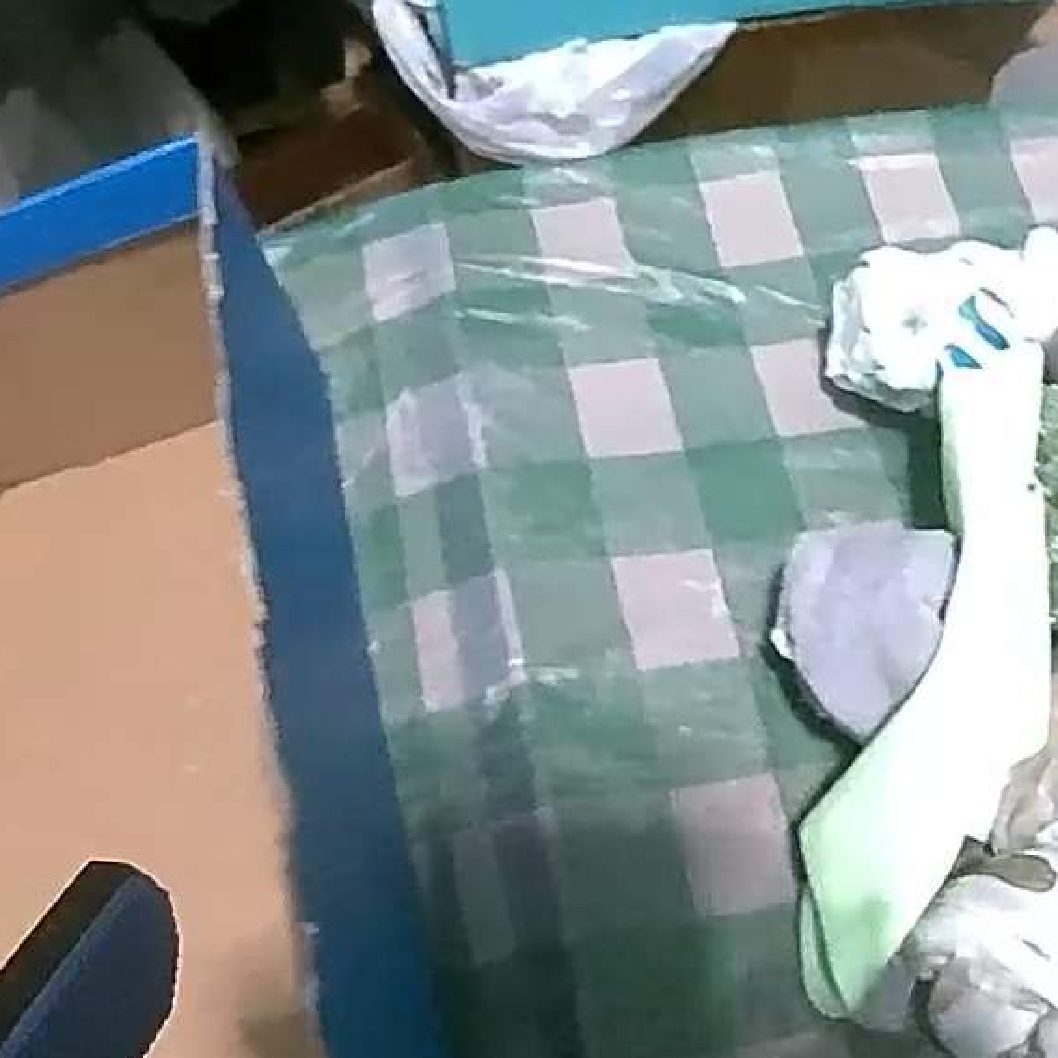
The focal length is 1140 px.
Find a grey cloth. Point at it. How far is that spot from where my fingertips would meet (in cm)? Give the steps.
Where the fingertips would meet: pixel (637, 835), depth: about 13.1 cm
Grey cloth: pixel (857, 606), depth: about 27.5 cm
Forward = object depth - fingertip depth = 27.5 - 13.1 = 14.4 cm
Right of the fingertips: about 5.4 cm
Down from the fingertips: about -1.8 cm
Straight-line distance = sqrt(forward^2 + right^2 + down^2) = sqrt(14.4^2 + 5.4^2 + (-1.8)^2) = 15.5 cm
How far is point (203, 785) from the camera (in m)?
0.301
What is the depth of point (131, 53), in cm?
71.7
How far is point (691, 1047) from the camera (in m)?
0.256
